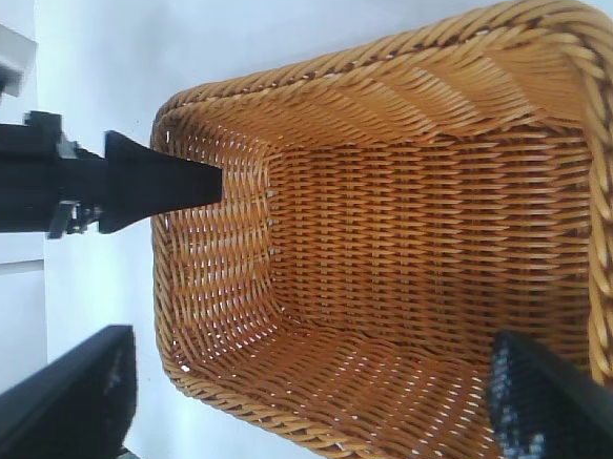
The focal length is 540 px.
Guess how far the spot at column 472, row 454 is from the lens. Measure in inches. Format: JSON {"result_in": 8.8}
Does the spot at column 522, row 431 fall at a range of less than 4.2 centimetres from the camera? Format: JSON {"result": false}
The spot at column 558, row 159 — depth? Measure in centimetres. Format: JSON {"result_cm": 25.0}
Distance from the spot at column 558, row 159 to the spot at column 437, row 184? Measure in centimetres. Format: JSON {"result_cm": 6.5}
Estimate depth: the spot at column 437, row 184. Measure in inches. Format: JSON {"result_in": 11.6}
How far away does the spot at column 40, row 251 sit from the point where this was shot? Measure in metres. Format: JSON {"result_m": 0.808}
